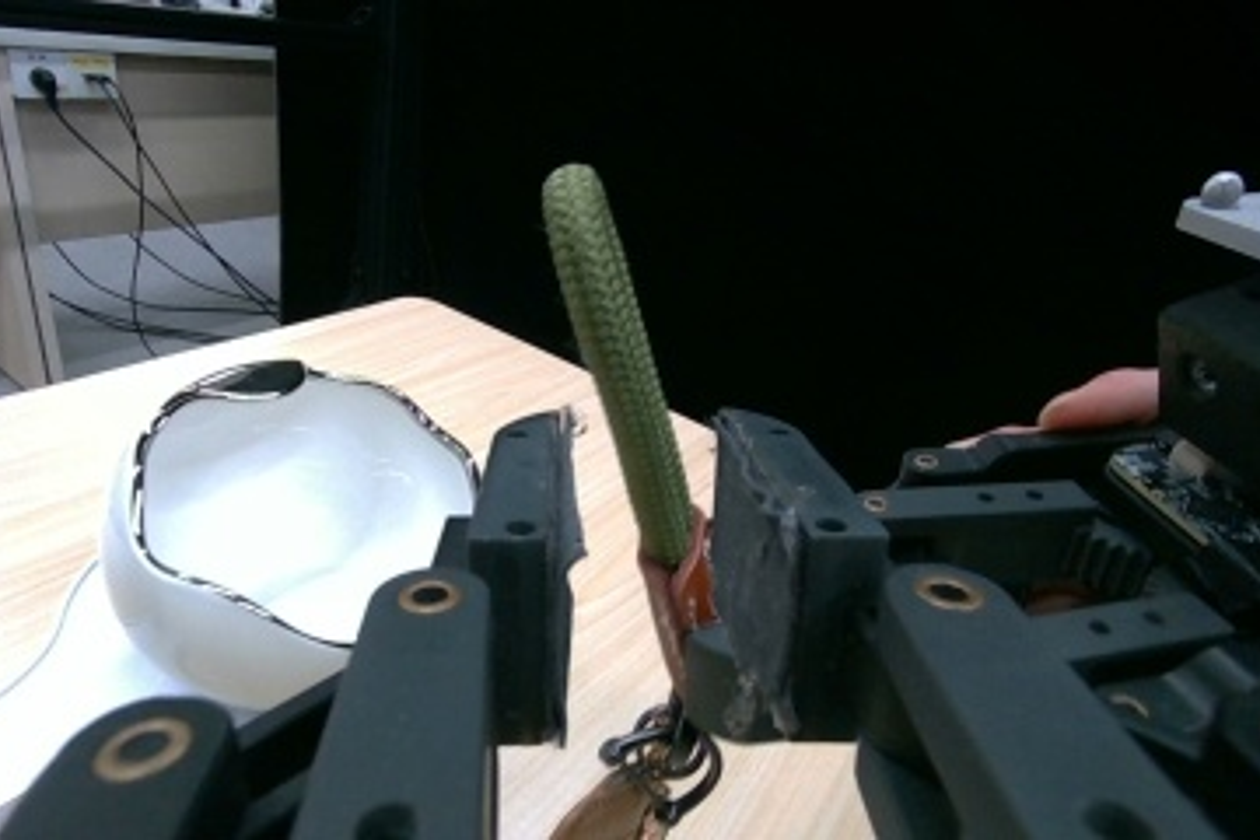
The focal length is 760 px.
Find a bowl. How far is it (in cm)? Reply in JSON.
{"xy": [295, 481], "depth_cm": 32.7}
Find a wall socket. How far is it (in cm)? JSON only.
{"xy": [71, 68], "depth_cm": 133.1}
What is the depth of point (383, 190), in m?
1.344
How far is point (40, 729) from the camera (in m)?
0.257
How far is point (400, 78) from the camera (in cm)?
127.3
